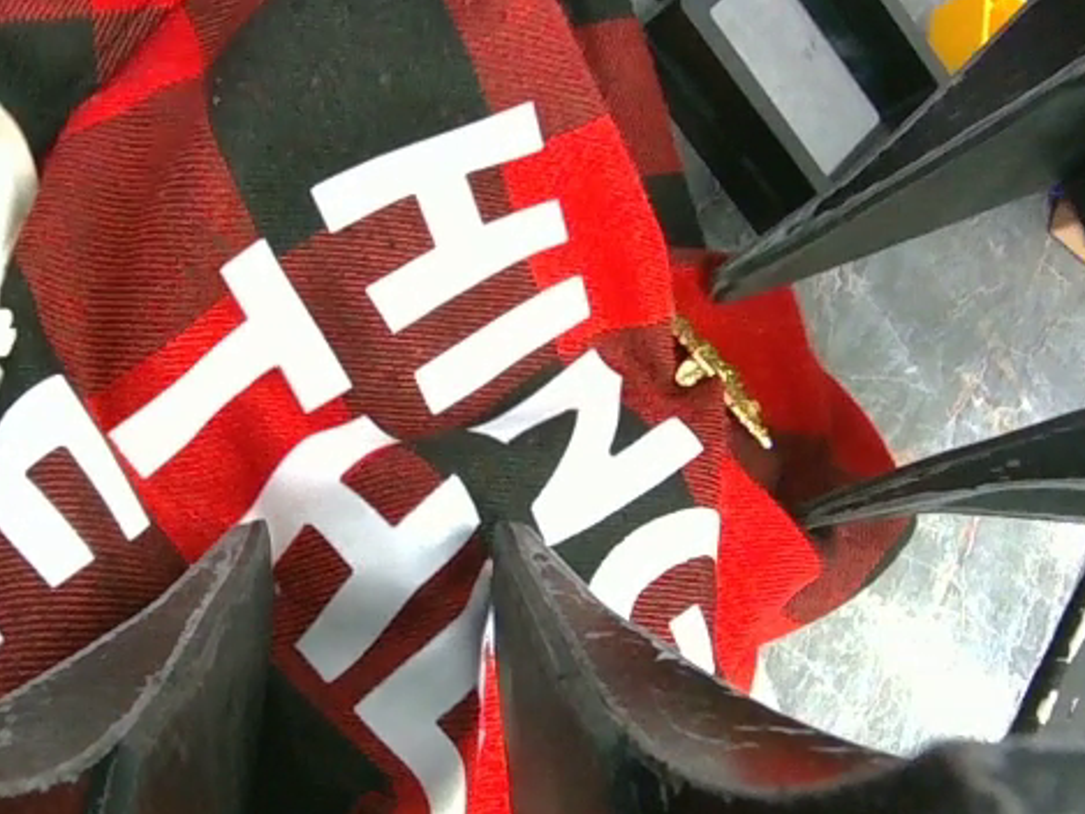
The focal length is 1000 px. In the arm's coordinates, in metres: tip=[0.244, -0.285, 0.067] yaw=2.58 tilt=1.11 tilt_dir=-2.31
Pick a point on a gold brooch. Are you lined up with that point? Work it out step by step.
Gold brooch: at (702, 364)
Spot straight below the gripper: (382, 548)
Offset right in the image ≈ 0.071 m
Offset up in the image ≈ 0.038 m
Image right, in the arm's axes = (cos(yaw), sin(yaw)) = (cos(2.58), sin(2.58)) = (-0.846, 0.533)
Image up, in the arm's axes = (-sin(yaw), cos(yaw)) = (-0.533, -0.846)
Move = offset right * image right + offset up * image up = 0.071 * (-0.846, 0.533) + 0.038 * (-0.533, -0.846) = (-0.080, 0.006) m
New position = tip + move = (0.244, -0.285) + (-0.080, 0.006) = (0.164, -0.279) m
Length of the move = sqrt((-0.080)^2 + 0.006^2) = 0.080 m
Lined up (within 0.02 m)? 0.080 >= 0.02, so no
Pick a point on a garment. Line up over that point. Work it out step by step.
Garment: at (355, 271)
Spot straight below the gripper: (382, 548)
Offset right in the image ≈ -0.005 m
Offset up in the image ≈ 0.042 m
Image right, in the arm's axes = (cos(yaw), sin(yaw)) = (cos(2.58), sin(2.58)) = (-0.846, 0.533)
Image up, in the arm's axes = (-sin(yaw), cos(yaw)) = (-0.533, -0.846)
Move = offset right * image right + offset up * image up = -0.005 * (-0.846, 0.533) + 0.042 * (-0.533, -0.846) = (-0.018, -0.038) m
New position = tip + move = (0.244, -0.285) + (-0.018, -0.038) = (0.226, -0.323) m
Length of the move = sqrt((-0.018)^2 + (-0.038)^2) = 0.042 m
Lined up before moving (within 0.02 m)? 0.042 >= 0.02, so no
